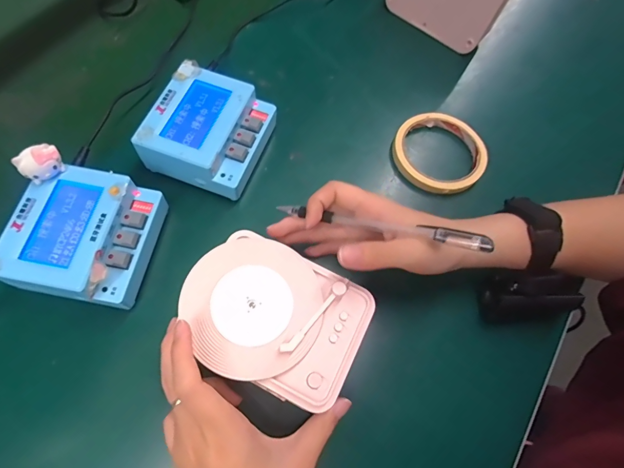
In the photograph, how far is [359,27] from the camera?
448mm

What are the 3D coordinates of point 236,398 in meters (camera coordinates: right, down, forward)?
(-0.058, 0.126, 0.263)

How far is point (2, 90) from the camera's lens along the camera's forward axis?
1.228ft

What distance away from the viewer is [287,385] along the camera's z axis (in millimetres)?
238

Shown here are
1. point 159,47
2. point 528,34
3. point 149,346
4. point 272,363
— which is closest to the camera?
point 272,363

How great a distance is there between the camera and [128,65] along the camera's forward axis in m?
0.408

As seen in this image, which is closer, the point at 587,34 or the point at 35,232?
the point at 35,232

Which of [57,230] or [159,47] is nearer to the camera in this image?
[57,230]

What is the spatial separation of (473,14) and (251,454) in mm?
474

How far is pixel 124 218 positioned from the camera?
0.282 meters

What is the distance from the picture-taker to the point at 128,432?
0.257 m

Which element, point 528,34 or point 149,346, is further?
point 528,34

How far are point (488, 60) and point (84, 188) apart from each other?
464mm

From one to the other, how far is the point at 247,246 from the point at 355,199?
0.292 feet

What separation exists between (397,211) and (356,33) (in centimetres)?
28.9

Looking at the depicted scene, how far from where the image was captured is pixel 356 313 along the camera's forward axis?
264mm

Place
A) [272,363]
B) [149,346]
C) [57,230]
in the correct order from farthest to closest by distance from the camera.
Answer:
1. [149,346]
2. [57,230]
3. [272,363]

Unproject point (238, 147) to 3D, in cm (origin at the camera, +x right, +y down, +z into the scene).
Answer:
(-6.8, -7.8, 32.5)

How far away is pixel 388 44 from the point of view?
17.60 inches

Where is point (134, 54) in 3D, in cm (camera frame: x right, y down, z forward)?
(-21.0, -21.1, 41.6)

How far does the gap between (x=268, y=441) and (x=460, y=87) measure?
426 mm

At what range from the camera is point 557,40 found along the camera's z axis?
49.9cm

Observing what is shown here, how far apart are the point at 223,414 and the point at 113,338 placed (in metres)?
0.144
